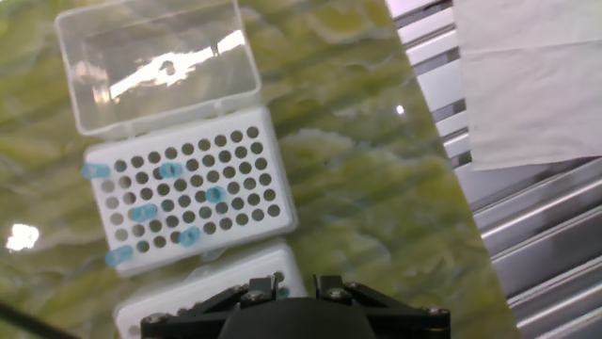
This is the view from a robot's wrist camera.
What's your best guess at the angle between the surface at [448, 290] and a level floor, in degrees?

0

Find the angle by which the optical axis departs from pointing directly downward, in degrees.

4

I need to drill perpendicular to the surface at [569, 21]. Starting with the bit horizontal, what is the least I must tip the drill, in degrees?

90

